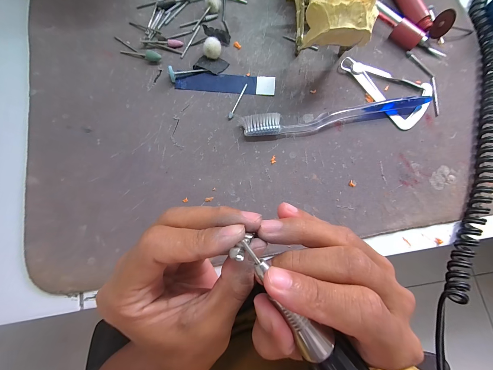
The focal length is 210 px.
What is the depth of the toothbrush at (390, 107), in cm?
20.7
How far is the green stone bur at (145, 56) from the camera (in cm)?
21.7
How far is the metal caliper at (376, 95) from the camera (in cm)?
21.8
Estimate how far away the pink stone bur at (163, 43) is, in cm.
22.2
